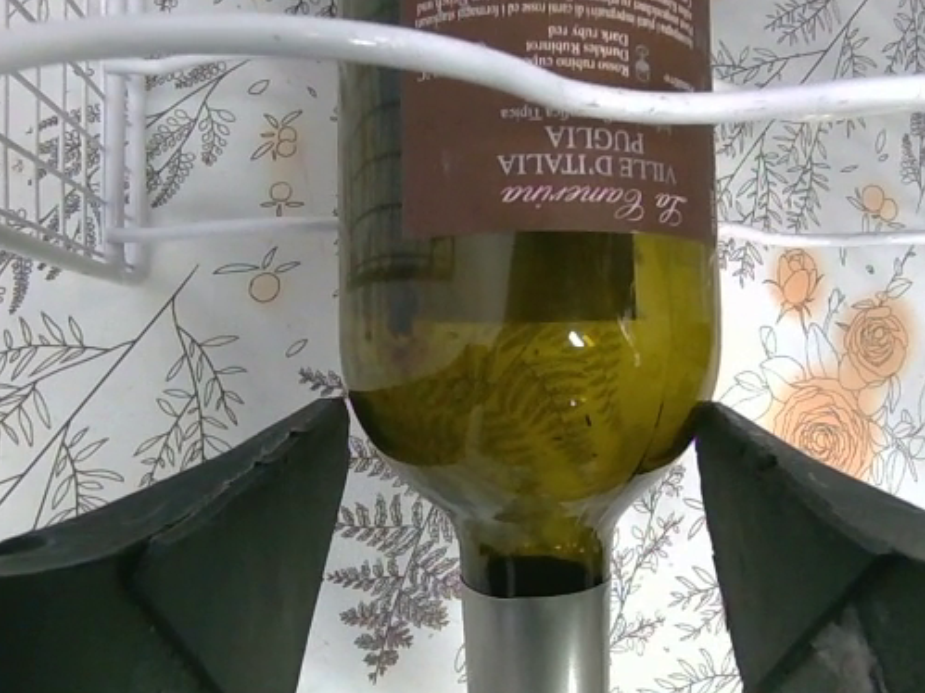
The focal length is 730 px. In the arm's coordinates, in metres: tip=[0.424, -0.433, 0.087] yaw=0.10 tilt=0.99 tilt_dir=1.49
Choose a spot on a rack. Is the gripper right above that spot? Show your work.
Rack: at (65, 34)
Spot straight below the gripper: (518, 417)
Offset right in the image ≈ -0.065 m
Offset up in the image ≈ 0.039 m
Image right, in the arm's axes = (cos(yaw), sin(yaw)) = (cos(0.10), sin(0.10)) = (0.995, 0.100)
Image up, in the arm's axes = (-sin(yaw), cos(yaw)) = (-0.100, 0.995)
Move = offset right × image right + offset up × image up = -0.065 × (0.995, 0.100) + 0.039 × (-0.100, 0.995) = (-0.069, 0.032) m
Target = tip + move = (0.424, -0.433) + (-0.069, 0.032) = (0.355, -0.401) m
Length of the move = √((-0.069)² + 0.032²) = 0.076 m
Lined up (within 0.02 m)? 0.076 ≥ 0.02, so no
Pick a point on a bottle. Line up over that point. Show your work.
Bottle: at (531, 278)
Spot straight below the gripper: (518, 417)
Offset right in the image ≈ -0.009 m
Offset up in the image ≈ 0.022 m
Image right, in the arm's axes = (cos(yaw), sin(yaw)) = (cos(0.10), sin(0.10)) = (0.995, 0.100)
Image up, in the arm's axes = (-sin(yaw), cos(yaw)) = (-0.100, 0.995)
Move = offset right × image right + offset up × image up = -0.009 × (0.995, 0.100) + 0.022 × (-0.100, 0.995) = (-0.011, 0.021) m
Target = tip + move = (0.424, -0.433) + (-0.011, 0.021) = (0.413, -0.412) m
Length of the move = √((-0.011)² + 0.021²) = 0.024 m
Already lined up (within 0.02 m)? 0.024 ≥ 0.02, so no
